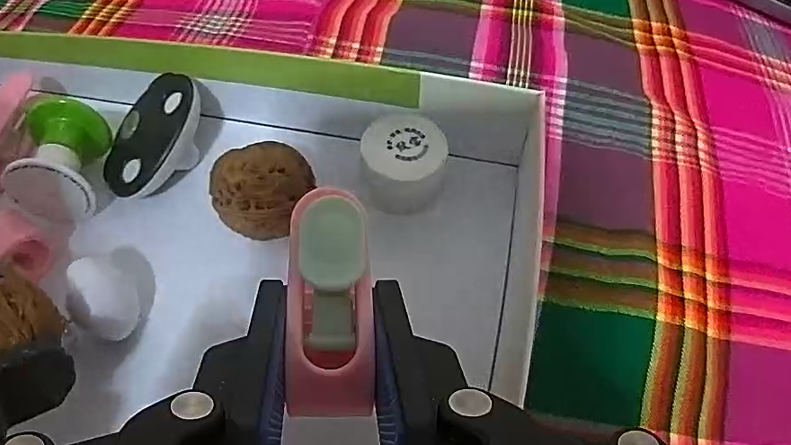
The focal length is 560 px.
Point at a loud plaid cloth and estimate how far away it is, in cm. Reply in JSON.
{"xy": [763, 280], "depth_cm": 14.0}
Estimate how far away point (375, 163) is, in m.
0.161
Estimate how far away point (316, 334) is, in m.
0.106
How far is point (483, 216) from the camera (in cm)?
16.7
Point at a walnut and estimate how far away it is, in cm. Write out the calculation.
Location: (259, 182)
Edges: (232, 230), (283, 144)
Apparent span = √((283 - 232)² + (230 - 144)²) = 100 px
Actual span ≈ 2.9 cm
Distance = focal length × actual span / apparent span = 560 × 2.9 / 100 = 16.2 cm
